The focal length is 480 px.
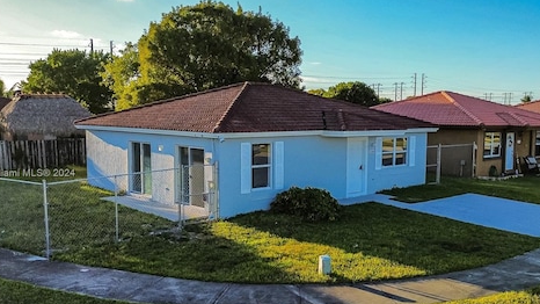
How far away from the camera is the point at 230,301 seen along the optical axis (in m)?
7.75

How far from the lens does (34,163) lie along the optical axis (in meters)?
26.2

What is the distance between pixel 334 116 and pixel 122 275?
10396 mm

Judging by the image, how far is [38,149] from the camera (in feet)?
86.8

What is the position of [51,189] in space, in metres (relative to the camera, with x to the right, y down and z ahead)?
(-8.46, 1.48, 19.07)

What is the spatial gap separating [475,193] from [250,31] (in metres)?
20.1

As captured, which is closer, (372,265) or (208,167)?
(372,265)

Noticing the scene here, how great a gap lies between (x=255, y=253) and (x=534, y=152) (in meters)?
23.6

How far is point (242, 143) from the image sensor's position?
45.7ft

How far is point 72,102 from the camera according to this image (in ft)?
104

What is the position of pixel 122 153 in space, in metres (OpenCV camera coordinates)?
(-5.35, 0.08, 17.77)

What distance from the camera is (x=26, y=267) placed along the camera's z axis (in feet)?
31.2

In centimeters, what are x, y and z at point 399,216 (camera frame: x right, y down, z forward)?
(385, 192, 1400)

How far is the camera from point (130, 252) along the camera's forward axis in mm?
10417

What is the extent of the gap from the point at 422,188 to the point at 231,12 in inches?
764

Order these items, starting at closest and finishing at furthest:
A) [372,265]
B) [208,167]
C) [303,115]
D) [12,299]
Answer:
1. [12,299]
2. [372,265]
3. [208,167]
4. [303,115]

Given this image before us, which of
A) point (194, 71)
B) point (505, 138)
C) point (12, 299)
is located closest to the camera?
point (12, 299)

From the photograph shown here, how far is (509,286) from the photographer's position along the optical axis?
27.4 feet

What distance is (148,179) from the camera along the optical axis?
1670 cm

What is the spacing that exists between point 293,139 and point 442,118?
1266 centimetres

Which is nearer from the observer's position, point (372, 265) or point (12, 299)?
point (12, 299)

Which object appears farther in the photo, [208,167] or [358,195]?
[358,195]

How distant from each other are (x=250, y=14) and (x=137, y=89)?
364 inches
